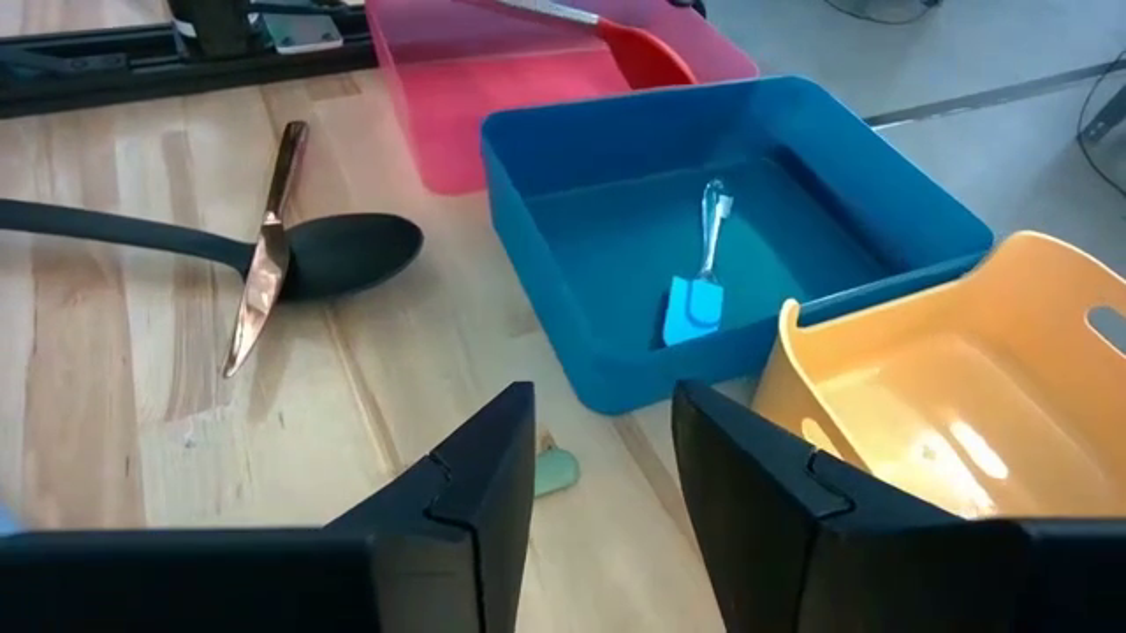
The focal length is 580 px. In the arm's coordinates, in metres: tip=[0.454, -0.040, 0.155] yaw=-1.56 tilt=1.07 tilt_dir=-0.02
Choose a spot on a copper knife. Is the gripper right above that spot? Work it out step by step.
Copper knife: pixel (264, 247)
Going straight down, the gripper lands at: (562, 619)
Gap right in the image ≈ -0.166 m
Gap up in the image ≈ 0.174 m
Image right, in the arm's axes = (cos(yaw), sin(yaw)) = (cos(-1.56), sin(-1.56)) = (0.011, -1.000)
Image up, in the arm's axes = (-sin(yaw), cos(yaw)) = (1.000, 0.011)
Move = gap right · image right + gap up · image up = -0.166 · (0.011, -1.000) + 0.174 · (1.000, 0.011) = (0.172, 0.168) m
Target = tip + move = (0.454, -0.040) + (0.172, 0.168) = (0.626, 0.128) m
Distance to move = √(0.172² + 0.168²) = 0.240 m
Lined up (within 0.02 m)? 0.240 ≥ 0.02, so no
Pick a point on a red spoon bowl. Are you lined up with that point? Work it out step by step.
Red spoon bowl: pixel (650, 57)
Going straight down, the gripper lands at: (562, 619)
Gap right in the image ≈ 0.069 m
Gap up in the image ≈ 0.410 m
Image right, in the arm's axes = (cos(yaw), sin(yaw)) = (cos(-1.56), sin(-1.56)) = (0.011, -1.000)
Image up, in the arm's axes = (-sin(yaw), cos(yaw)) = (1.000, 0.011)
Move = gap right · image right + gap up · image up = 0.069 · (0.011, -1.000) + 0.410 · (1.000, 0.011) = (0.411, -0.064) m
Target = tip + move = (0.454, -0.040) + (0.411, -0.064) = (0.865, -0.104) m
Distance to move = √(0.411² + (-0.064)²) = 0.416 m
Lined up (within 0.02 m)? 0.416 ≥ 0.02, so no
